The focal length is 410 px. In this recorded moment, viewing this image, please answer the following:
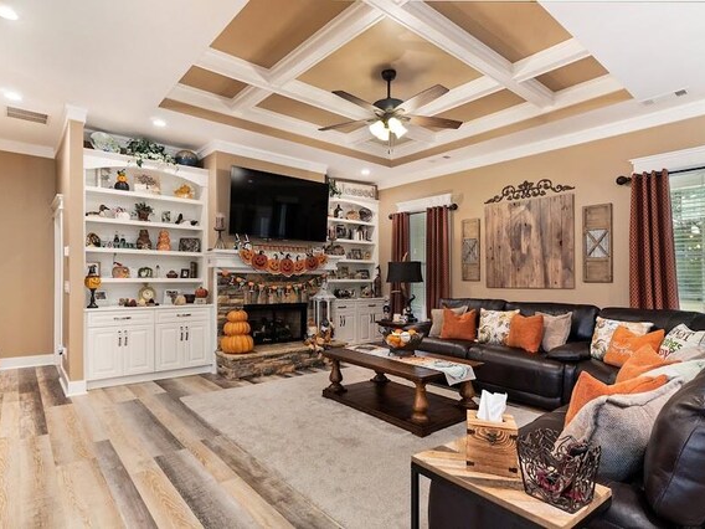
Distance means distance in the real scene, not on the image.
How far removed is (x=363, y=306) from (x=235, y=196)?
298 centimetres

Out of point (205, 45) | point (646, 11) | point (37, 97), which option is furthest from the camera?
point (37, 97)

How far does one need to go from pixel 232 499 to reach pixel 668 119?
5280 mm

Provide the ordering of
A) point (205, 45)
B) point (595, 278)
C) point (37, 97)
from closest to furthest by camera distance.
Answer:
point (205, 45) < point (37, 97) < point (595, 278)

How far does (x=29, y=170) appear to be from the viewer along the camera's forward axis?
5.72 meters

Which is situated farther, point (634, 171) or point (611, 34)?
point (634, 171)

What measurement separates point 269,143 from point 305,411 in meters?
3.54

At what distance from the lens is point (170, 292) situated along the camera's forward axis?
18.6ft

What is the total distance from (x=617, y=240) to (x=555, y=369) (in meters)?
1.88

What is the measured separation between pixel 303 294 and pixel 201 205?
196cm

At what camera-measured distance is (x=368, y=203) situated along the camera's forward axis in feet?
25.5

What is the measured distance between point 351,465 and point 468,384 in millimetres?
1435

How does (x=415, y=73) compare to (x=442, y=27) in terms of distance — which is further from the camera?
(x=415, y=73)

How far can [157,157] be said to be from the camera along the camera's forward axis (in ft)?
17.0

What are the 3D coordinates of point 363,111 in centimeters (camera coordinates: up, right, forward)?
(188, 13, 503)

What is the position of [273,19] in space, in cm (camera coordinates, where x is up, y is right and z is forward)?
(195, -63, 327)

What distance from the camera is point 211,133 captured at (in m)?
5.20

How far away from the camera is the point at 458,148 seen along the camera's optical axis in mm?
5759

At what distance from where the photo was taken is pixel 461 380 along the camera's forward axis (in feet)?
11.7

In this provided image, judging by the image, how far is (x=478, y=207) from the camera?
6.11 meters

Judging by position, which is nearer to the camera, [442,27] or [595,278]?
[442,27]

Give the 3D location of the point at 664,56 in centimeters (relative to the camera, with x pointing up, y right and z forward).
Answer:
(161, 241, 318)

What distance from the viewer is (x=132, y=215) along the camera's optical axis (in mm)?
5443
